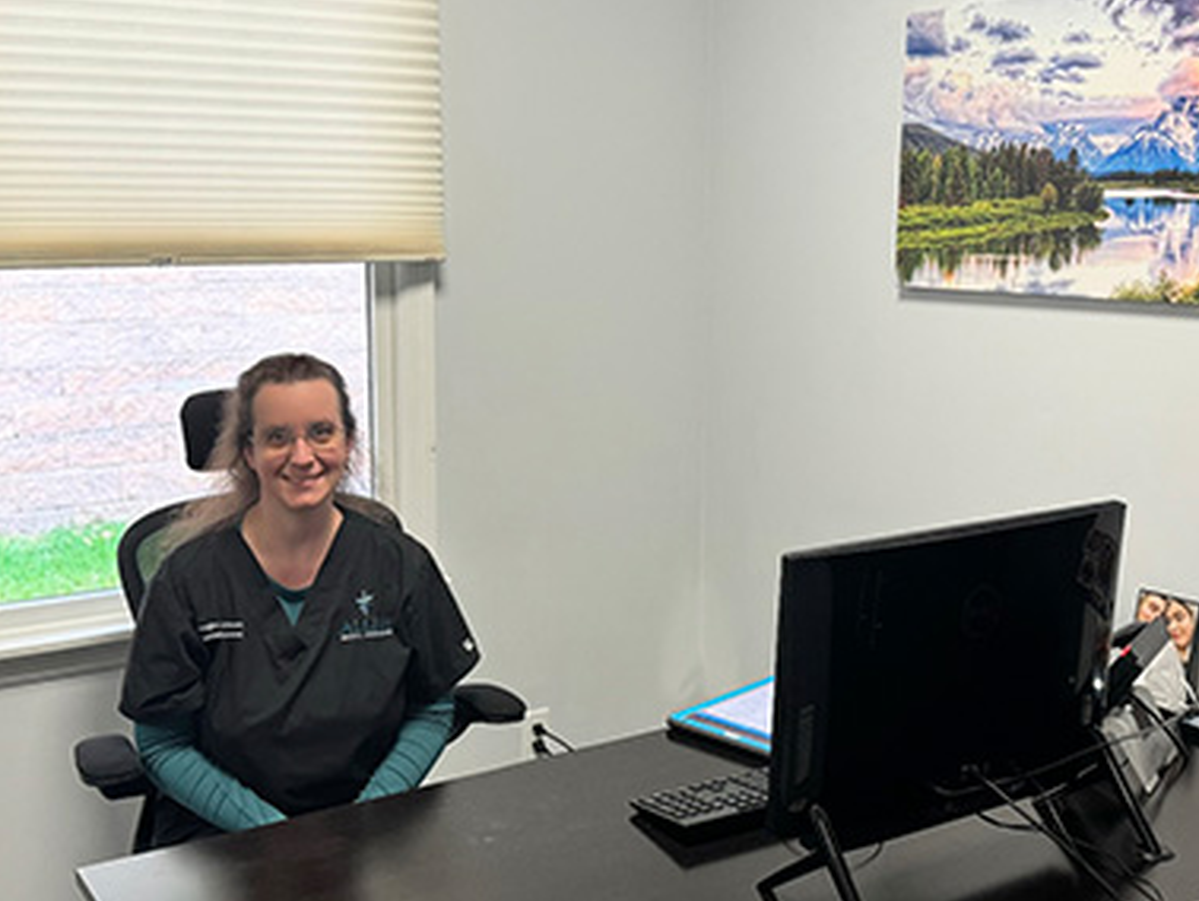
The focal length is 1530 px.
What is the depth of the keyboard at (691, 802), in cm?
201.1
